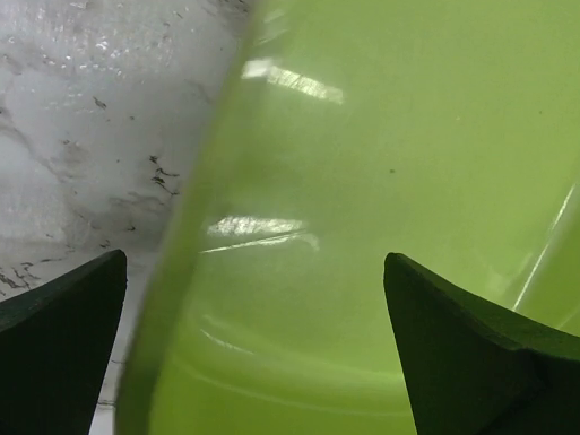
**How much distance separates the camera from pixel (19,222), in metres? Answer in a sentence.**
That's 0.191 metres.

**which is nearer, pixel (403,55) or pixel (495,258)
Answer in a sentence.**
I'd say pixel (403,55).

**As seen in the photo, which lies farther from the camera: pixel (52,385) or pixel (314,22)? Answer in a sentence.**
Pixel (314,22) is farther.

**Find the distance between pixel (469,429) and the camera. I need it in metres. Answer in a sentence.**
The camera is 0.087 metres from pixel (469,429).

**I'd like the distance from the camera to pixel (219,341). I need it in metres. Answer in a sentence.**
Pixel (219,341) sits about 0.233 metres away.

